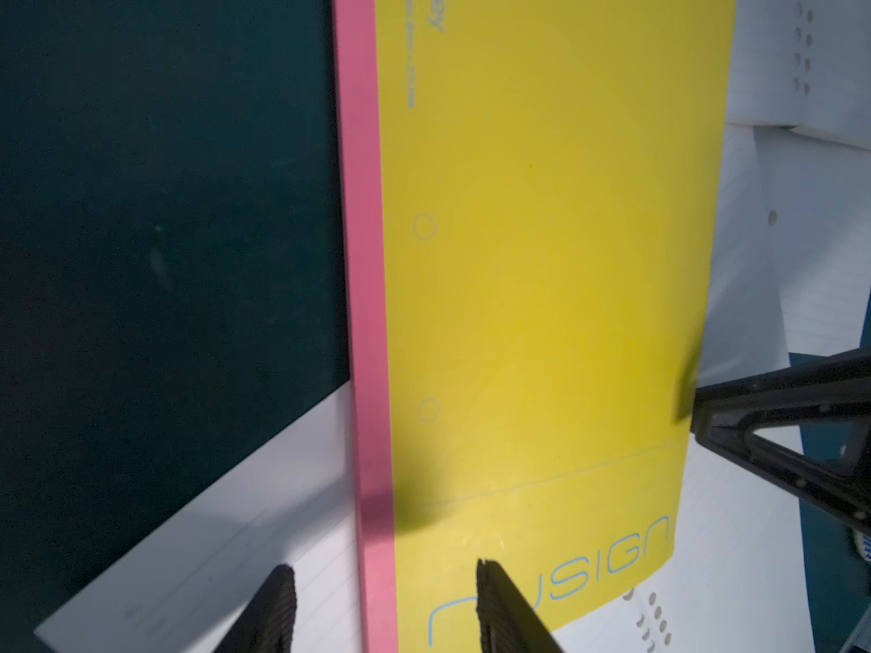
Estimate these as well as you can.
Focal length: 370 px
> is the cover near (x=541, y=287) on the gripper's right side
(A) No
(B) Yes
B
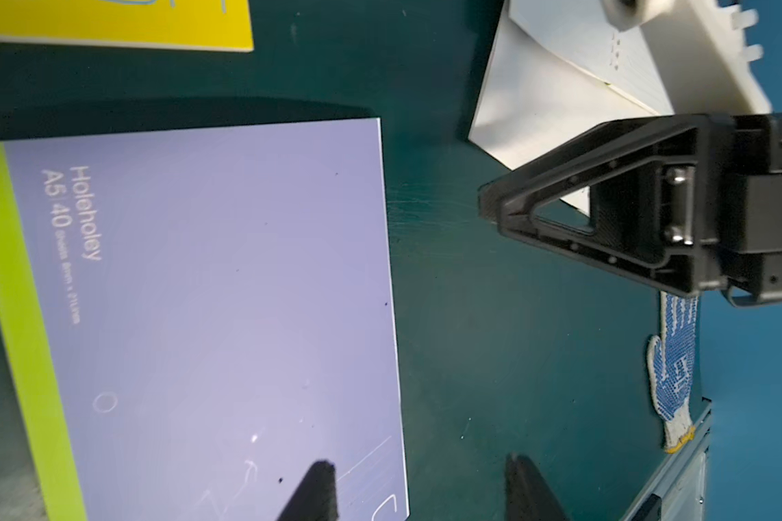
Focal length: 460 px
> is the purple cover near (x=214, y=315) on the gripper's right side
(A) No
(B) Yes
A
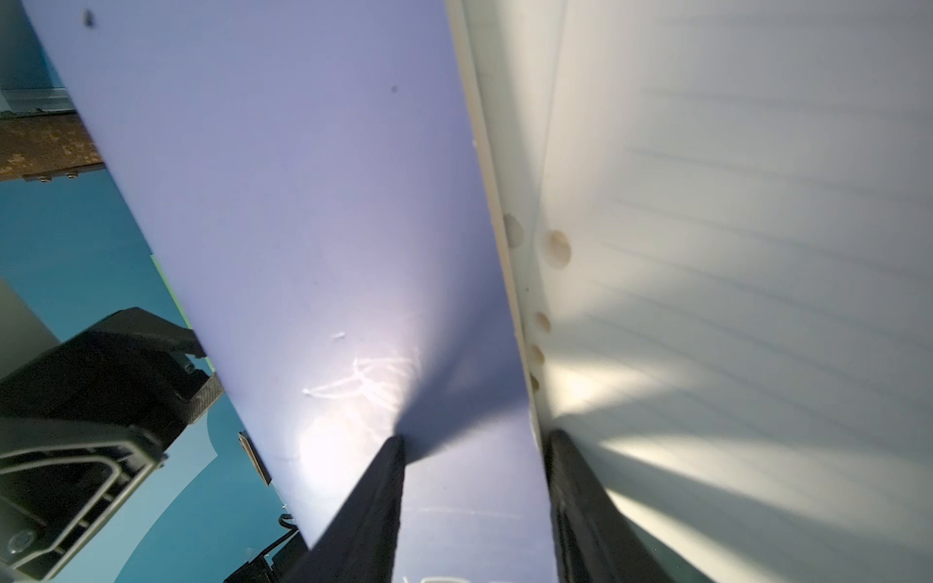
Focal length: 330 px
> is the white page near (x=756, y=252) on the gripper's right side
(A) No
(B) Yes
B
